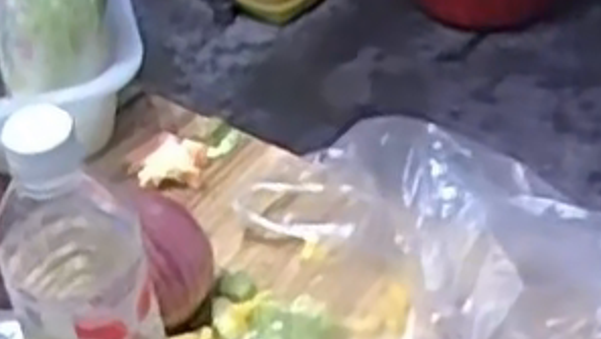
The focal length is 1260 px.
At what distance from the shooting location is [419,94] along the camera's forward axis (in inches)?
67.44

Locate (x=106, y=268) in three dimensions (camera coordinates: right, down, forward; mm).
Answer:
(-93, 48, 604)

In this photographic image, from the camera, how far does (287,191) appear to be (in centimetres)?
74.6

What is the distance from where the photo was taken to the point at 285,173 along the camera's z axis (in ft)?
2.506

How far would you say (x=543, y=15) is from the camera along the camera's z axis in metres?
1.734

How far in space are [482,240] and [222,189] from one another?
205mm

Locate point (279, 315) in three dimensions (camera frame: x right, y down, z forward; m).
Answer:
(-0.011, 0.077, 0.665)

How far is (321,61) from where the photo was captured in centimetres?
177.6

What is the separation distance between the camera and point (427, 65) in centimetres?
171.4

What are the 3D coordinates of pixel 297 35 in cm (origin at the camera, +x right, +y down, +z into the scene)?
(-0.4, -18.7, 176.2)

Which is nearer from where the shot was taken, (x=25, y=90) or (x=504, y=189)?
(x=504, y=189)

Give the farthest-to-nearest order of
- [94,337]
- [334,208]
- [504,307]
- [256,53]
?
[256,53]
[334,208]
[504,307]
[94,337]

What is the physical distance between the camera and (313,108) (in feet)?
5.518

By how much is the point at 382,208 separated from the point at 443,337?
87mm

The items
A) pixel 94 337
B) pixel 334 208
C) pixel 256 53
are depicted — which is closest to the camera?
pixel 94 337

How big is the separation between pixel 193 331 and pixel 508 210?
7.20 inches

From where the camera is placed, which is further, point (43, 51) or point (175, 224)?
point (43, 51)

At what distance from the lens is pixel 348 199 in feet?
2.393

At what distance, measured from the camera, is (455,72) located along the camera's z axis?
1711mm

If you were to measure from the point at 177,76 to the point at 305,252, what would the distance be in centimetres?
99.7

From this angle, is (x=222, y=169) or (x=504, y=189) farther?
(x=222, y=169)

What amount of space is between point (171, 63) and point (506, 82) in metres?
0.461

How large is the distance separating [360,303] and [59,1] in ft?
0.811
